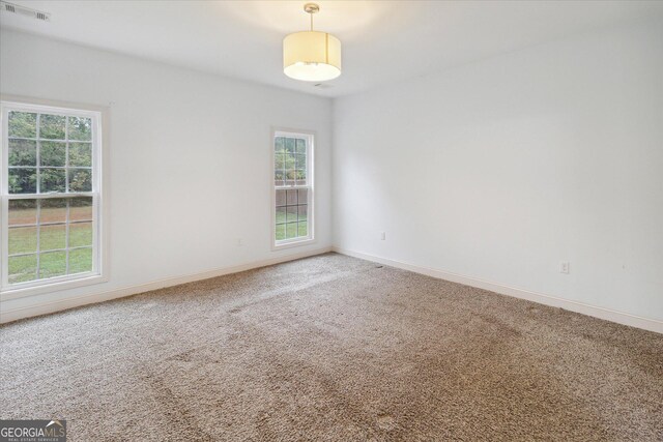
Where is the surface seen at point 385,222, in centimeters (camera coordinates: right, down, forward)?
(82, 2, 528)

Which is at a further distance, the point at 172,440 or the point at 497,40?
the point at 497,40

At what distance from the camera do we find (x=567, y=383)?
7.45ft

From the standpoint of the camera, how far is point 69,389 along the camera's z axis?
221 centimetres

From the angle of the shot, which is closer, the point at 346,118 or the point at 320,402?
the point at 320,402

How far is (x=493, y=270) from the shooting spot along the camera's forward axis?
410 cm

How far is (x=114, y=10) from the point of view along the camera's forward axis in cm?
283

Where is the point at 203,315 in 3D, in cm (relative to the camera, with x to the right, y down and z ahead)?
(-124, 91, 341)

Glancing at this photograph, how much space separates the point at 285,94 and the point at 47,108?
2915mm

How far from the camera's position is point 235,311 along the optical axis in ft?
11.5

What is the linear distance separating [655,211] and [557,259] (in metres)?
0.88

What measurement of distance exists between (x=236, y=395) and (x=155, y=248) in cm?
262

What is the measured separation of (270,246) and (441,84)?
3250mm

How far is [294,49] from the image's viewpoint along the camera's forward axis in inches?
104

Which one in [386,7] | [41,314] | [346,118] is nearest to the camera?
[386,7]

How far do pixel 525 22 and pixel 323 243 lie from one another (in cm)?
411

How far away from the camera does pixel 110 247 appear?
12.5 ft

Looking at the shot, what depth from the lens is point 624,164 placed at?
312 centimetres

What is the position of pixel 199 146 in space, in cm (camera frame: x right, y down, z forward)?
(-167, -94, 443)

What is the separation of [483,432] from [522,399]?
45 cm

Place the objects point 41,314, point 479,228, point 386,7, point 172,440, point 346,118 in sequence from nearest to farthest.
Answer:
point 172,440, point 386,7, point 41,314, point 479,228, point 346,118

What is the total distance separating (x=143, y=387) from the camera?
2.23 m

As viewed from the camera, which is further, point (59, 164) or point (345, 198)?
point (345, 198)
